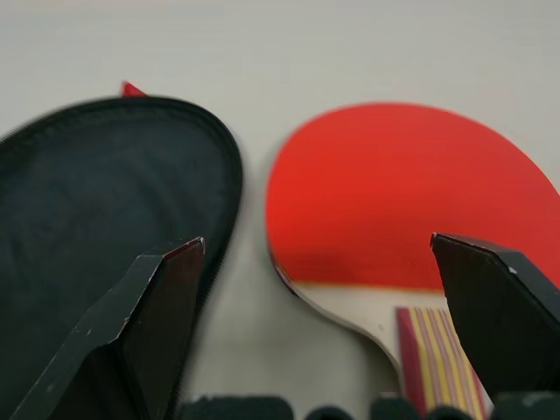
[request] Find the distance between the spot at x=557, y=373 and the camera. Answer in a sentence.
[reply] The spot at x=557, y=373 sits 0.060 m from the camera.
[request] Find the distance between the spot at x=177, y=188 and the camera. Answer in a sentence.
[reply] The spot at x=177, y=188 sits 0.201 m from the camera.
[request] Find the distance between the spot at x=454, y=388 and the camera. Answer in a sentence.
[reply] The spot at x=454, y=388 sits 0.120 m from the camera.
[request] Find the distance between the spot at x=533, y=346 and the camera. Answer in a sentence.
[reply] The spot at x=533, y=346 sits 0.063 m from the camera.
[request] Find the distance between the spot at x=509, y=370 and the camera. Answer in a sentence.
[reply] The spot at x=509, y=370 sits 0.069 m from the camera.
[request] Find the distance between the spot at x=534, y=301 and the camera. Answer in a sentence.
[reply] The spot at x=534, y=301 sits 0.063 m from the camera.
